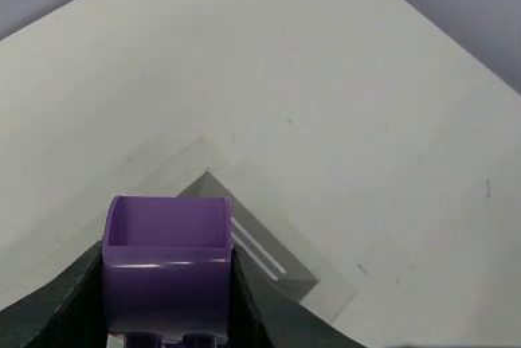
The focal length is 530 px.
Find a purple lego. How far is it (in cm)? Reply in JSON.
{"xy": [167, 246], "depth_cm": 12.8}
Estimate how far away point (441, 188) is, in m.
0.441
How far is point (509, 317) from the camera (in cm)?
40.2
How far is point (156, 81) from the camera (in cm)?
43.4
